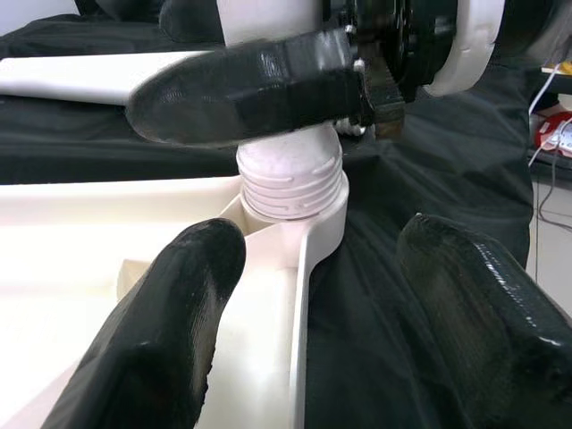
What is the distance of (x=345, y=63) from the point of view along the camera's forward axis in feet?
0.30

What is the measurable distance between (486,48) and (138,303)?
10.3 cm

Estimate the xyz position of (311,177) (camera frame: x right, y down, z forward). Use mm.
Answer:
(9, -15, 148)

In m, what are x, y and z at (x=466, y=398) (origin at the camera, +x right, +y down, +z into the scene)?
(0.033, 0.034, 0.066)

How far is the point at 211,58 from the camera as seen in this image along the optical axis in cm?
9.6

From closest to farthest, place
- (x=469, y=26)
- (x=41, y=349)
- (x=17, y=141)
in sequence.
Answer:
(x=469, y=26) < (x=41, y=349) < (x=17, y=141)

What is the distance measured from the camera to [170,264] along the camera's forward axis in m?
0.07

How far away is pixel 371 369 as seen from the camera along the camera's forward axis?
0.472 feet

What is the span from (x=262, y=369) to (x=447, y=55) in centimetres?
12.3

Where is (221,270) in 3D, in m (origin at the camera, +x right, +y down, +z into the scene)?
(-0.016, 0.013, 0.081)

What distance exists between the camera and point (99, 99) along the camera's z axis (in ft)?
0.96

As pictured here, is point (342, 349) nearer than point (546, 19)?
No

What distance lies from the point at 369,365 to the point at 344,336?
0.050 ft

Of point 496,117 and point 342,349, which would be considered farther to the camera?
point 496,117

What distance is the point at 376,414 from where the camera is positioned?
0.434ft

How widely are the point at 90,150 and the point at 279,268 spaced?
17.2 cm

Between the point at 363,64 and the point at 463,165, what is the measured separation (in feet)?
0.56

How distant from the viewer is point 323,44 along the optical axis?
0.292ft

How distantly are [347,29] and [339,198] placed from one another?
8.4 centimetres

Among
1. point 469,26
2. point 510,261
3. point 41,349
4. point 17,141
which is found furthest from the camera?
point 17,141

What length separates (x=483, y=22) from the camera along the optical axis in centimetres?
9.3

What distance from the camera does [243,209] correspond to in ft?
0.56

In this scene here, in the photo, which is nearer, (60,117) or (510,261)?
(510,261)
